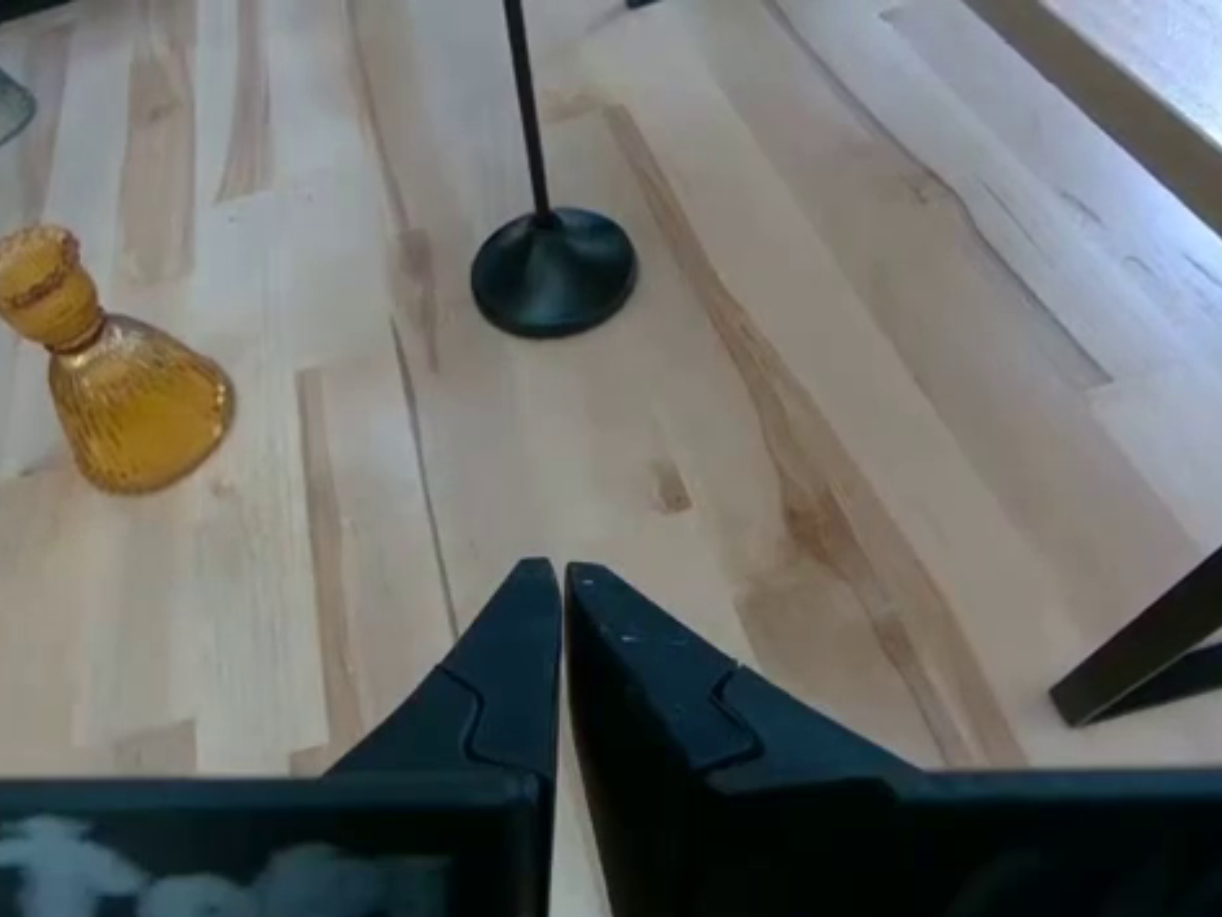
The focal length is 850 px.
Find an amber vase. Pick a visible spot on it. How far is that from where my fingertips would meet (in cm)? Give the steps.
Where the fingertips would meet: pixel (576, 611), depth ≈ 10.9 cm
Amber vase: pixel (141, 392), depth ≈ 31.3 cm
Forward = object depth − fingertip depth = 31.3 − 10.9 = 20.4 cm
Right of the fingertips ≈ -14.2 cm
Down from the fingertips ≈ -4.6 cm
Straight-line distance = √(forward² + right² + down²) = √(20.4² + (-14.2)² + (-4.6)²) = 25.3 cm
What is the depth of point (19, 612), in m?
0.309
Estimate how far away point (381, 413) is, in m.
0.327
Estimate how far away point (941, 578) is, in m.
0.251
